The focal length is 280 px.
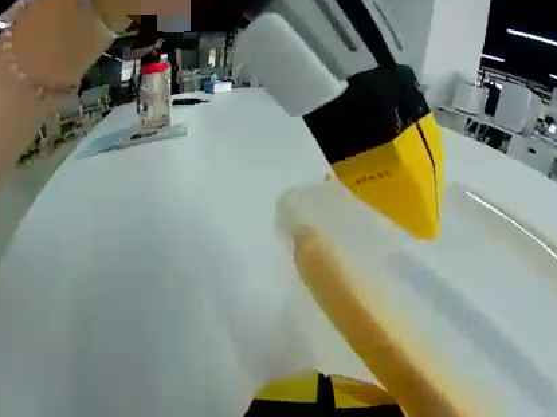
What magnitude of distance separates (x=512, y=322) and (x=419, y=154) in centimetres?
17.9

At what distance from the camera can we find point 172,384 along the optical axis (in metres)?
0.13

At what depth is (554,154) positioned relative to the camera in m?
1.28

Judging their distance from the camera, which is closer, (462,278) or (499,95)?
(462,278)

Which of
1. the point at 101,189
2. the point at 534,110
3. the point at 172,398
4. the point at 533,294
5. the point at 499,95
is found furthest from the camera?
the point at 499,95

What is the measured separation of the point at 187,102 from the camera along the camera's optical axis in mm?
1031

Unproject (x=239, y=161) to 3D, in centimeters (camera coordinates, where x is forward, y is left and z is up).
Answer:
(42.3, 6.0, 7.1)

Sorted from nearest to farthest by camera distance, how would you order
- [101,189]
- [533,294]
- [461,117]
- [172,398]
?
[172,398]
[533,294]
[101,189]
[461,117]

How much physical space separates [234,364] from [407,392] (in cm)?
9.9

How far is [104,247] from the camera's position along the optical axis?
0.775 ft

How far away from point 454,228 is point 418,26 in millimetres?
2955

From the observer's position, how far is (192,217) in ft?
0.92

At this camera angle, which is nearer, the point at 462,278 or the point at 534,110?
the point at 462,278

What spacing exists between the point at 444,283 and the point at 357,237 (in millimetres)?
89

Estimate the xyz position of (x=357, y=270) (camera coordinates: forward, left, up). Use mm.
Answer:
(211, -61, -48)

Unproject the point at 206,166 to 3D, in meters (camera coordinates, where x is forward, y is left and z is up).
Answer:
(0.403, 0.106, 0.062)

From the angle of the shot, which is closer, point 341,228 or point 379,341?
point 379,341

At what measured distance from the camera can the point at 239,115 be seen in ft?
2.49

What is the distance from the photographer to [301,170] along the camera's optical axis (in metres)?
0.39

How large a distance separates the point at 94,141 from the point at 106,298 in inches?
22.93

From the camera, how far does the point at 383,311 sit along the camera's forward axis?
17.3 centimetres

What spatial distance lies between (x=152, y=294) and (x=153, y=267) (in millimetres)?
32

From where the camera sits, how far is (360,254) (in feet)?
0.75
